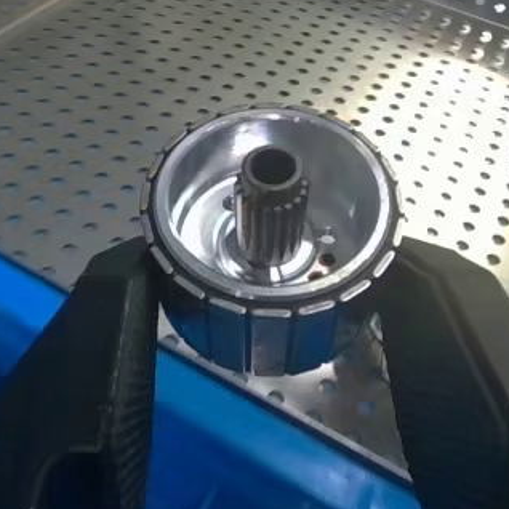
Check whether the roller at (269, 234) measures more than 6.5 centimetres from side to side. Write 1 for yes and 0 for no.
0
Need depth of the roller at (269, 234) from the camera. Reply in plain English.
The camera is separated from the roller at (269, 234) by 3.5 inches.
